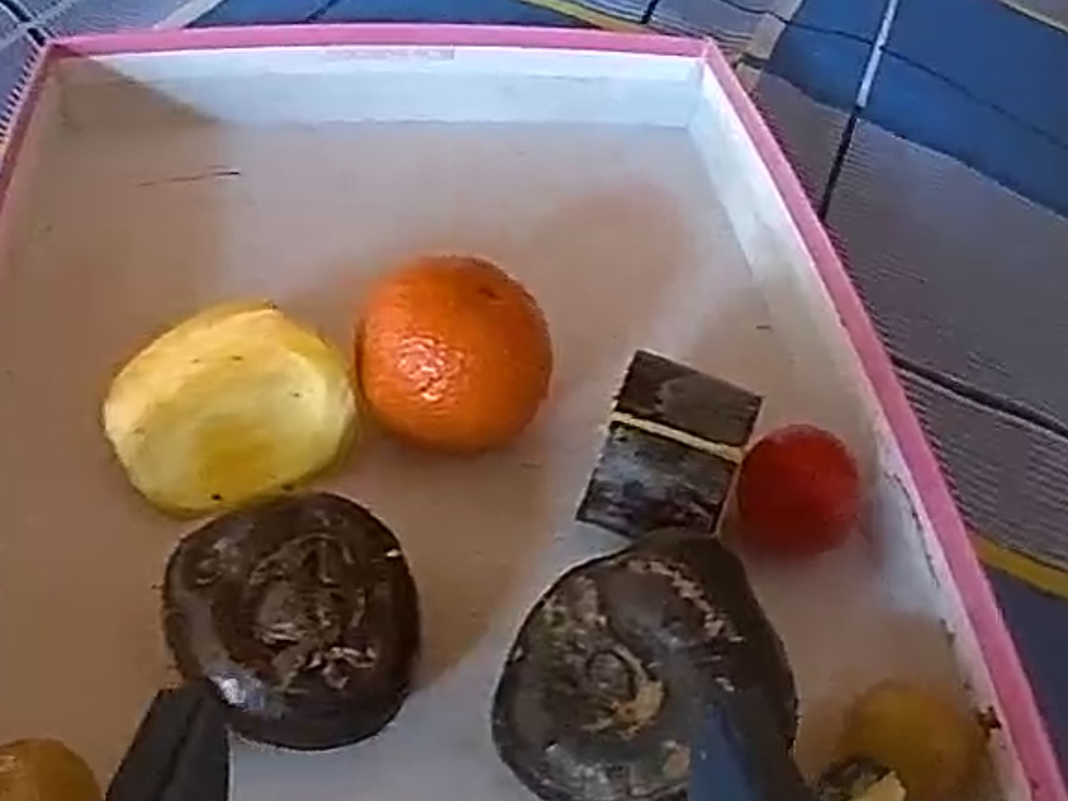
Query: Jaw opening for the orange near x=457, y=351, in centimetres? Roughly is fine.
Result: 4 centimetres
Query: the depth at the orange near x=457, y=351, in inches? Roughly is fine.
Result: Roughly 8 inches.
